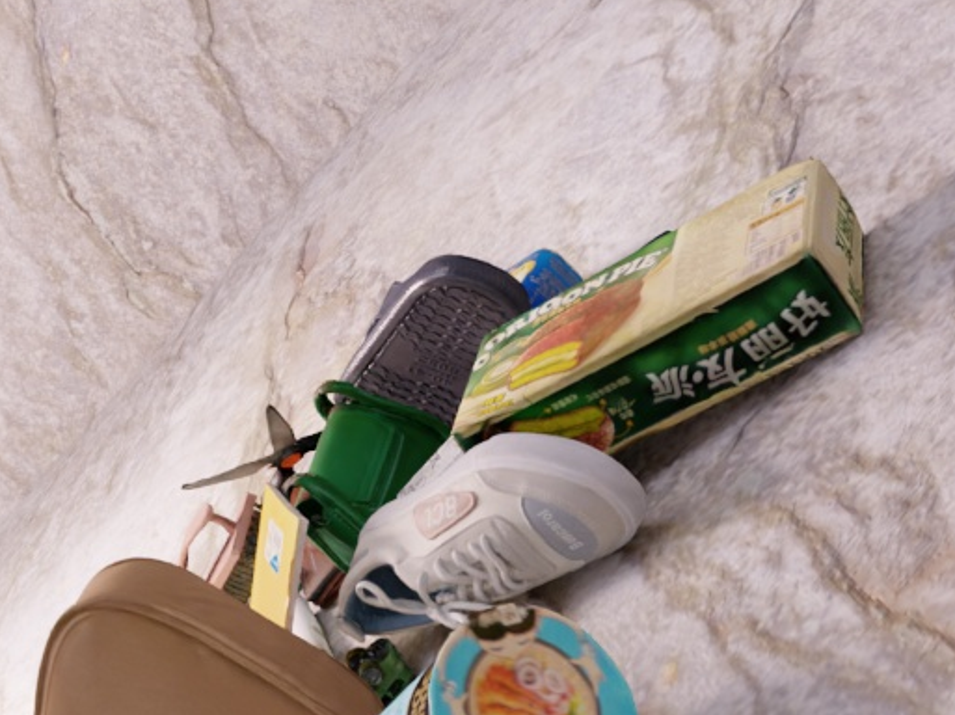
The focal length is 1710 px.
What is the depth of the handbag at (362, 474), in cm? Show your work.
Edge pixels: (431, 415), (325, 554)
Real size across the view ≈ 12.3 cm
Apparent size = √((431 − 325)² + (554 − 415)²) = 175 px
Distance = focal length × real size / apparent size = 1710 × 12.3 / 175 = 120.2 cm
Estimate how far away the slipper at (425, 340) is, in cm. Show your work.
Edge pixels: (485, 261), (391, 401)
Real size across the view ≈ 12.2 cm
Apparent size = √((485 − 391)² + (401 − 261)²) = 169 px
Distance = focal length × real size / apparent size = 1710 × 12.2 / 169 = 123.4 cm
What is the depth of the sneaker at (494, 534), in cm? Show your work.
Edge pixels: (342, 585), (645, 494)
Real size across the view ≈ 18.2 cm
Apparent size = √((645 − 342)² + (585 − 494)²) = 316 px
Distance = focal length × real size / apparent size = 1710 × 18.2 / 316 = 98.5 cm
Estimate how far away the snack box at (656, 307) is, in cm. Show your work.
Edge pixels: (452, 433), (861, 229)
Real size across the view ≈ 26.2 cm
Apparent size = √((861 − 452)² + (433 − 229)²) = 457 px
Distance = focal length × real size / apparent size = 1710 × 26.2 / 457 = 98.0 cm
